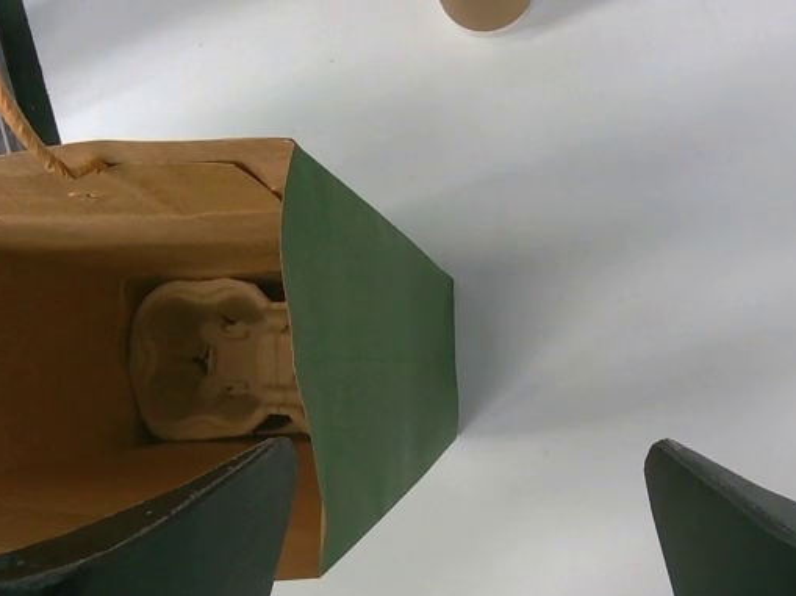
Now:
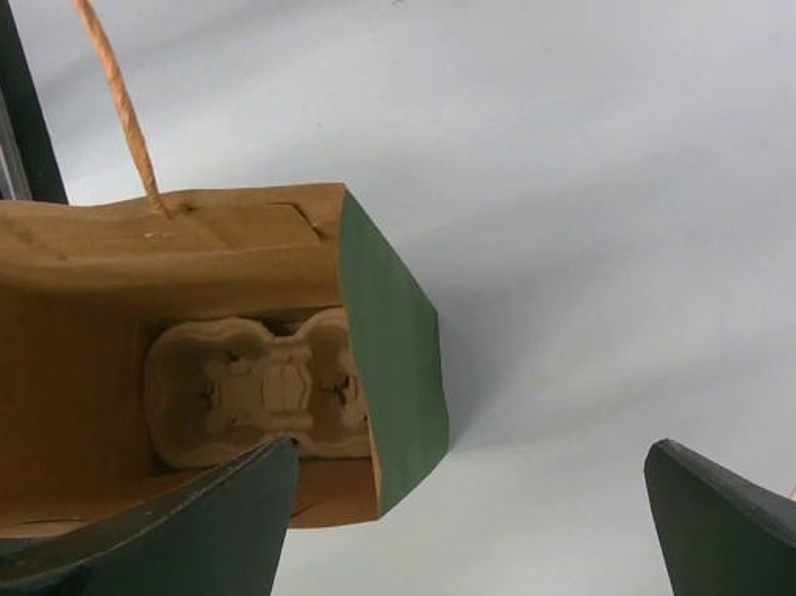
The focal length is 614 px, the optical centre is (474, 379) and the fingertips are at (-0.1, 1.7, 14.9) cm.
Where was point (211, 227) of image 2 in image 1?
[145, 187]
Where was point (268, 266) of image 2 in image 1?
[238, 231]
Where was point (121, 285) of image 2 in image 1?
[82, 243]
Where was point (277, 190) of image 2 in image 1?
[212, 144]
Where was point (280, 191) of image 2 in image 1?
[216, 146]
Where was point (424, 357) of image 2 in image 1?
[427, 338]
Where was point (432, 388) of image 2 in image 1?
[438, 370]
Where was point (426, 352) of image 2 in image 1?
[431, 332]
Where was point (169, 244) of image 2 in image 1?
[104, 205]
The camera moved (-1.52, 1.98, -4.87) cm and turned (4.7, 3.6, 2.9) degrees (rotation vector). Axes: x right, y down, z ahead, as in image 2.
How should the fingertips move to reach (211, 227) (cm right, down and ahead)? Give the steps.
In image 1: (145, 187)
Lens distortion: small
Corrected for the turn = (145, 187) rotated by (-4.7, -3.6, -2.9) degrees = (93, 253)
Disparity in x = 93 - 211 = -118 px
Pixels from centre = 93 - 474 = -381 px
Depth = (focal length * move right - pixels from centre * move ahead) / disparity = (614 * (-1.52) - (-381) * (-4.87)) / (-118) = (-933.28 - 1855.47) / (-118) = -2788.75 / (-118) = 23.6 cm
Right of the camera = (x - centre x) * depth / focal length = (211 - 474) * 23.6 / 614 = -10.1 cm
Down from the camera = (y - centre y) * depth / focal length = (227 - 379) * 23.6 / 614 = -5.8 cm
Offset = (right, down, depth) - fingertips = (-10.1, -5.8, 23.6) - (-0.1, 1.7, 14.9) = (-10.0, -7.5, 8.7) cm
Between the fingers? no
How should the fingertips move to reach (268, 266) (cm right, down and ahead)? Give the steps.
In image 1: (238, 231)
Lens distortion: small
Corrected for the turn = (238, 231) rotated by (-4.7, -3.6, -2.9) degrees = (191, 293)
Disparity in x = 191 - 268 = -77 px
Pixels from centre = 191 - 474 = -283 px
Depth = (focal length * move right - pixels from centre * move ahead) / disparity = (614 * (-1.52) - (-283) * (-4.87)) / (-77) = (-933.28 - 1378.21) / (-77) = -2311.49 / (-77) = 30.0 cm
Right of the camera = (x - centre x) * depth / focal length = (268 - 474) * 30.0 / 614 = -10.1 cm
Down from the camera = (y - centre y) * depth / focal length = (266 - 379) * 30.0 / 614 = -5.5 cm
Offset = (right, down, depth) - fingertips = (-10.1, -5.5, 30.0) - (-0.1, 1.7, 14.9) = (-10.0, -7.2, 15.1) cm
Between the fingers? no
